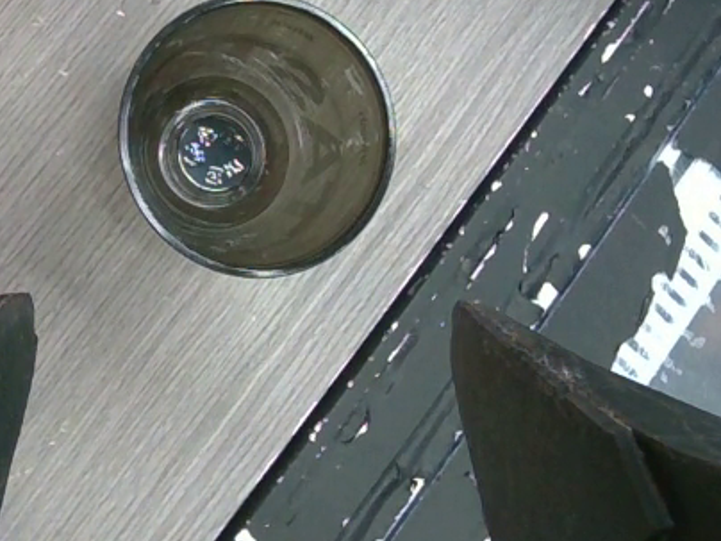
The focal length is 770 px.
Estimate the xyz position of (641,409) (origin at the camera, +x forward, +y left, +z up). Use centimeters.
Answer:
(9.6, -3.2, -1.6)

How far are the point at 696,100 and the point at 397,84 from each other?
0.159m

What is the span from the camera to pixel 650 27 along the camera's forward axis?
1.297 ft

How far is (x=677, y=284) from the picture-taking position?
408 millimetres

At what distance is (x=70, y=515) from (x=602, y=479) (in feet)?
0.918

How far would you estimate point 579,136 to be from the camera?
385 millimetres

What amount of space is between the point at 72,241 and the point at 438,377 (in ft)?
0.579

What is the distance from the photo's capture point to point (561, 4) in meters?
0.377

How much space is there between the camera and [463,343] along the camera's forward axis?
0.474 feet

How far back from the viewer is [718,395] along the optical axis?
42.2 centimetres

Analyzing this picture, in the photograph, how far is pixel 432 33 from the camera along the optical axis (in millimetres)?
355

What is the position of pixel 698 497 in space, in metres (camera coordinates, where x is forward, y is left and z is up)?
(0.074, -0.029, -0.020)

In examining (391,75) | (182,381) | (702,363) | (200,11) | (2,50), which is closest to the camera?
(200,11)

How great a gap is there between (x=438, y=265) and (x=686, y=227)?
133 millimetres

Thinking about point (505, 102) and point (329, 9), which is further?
point (505, 102)

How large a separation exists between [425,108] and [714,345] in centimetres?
19.5

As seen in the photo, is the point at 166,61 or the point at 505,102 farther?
the point at 505,102

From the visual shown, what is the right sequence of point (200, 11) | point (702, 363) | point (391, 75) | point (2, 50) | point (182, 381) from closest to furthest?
1. point (200, 11)
2. point (2, 50)
3. point (182, 381)
4. point (391, 75)
5. point (702, 363)

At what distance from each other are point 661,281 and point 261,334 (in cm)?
20.3

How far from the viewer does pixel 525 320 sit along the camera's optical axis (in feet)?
1.252

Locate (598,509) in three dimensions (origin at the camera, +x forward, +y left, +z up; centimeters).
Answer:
(9.3, -2.6, -2.7)

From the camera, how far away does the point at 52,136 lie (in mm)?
300
